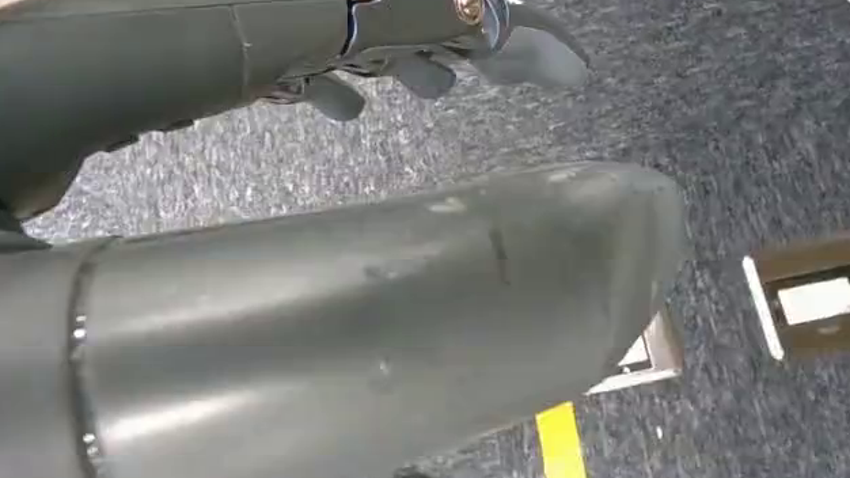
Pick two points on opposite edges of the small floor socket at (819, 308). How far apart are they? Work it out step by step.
Physical size ~ 11.7 cm
Opposite edges: (806, 244), (828, 351)
Apparent size = sqrt((828 - 806)**2 + (351 - 244)**2) = 109 px
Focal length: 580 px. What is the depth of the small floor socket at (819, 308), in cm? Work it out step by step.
Depth = focal length * physical size / apparent size = 580 * 11.7 / 109 = 62.3 cm
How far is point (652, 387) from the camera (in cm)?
65.5
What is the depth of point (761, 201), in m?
0.659
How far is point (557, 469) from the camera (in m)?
0.667
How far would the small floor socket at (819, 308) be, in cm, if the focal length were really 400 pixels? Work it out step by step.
Depth = focal length * physical size / apparent size = 400 * 11.7 / 109 = 42.9 cm
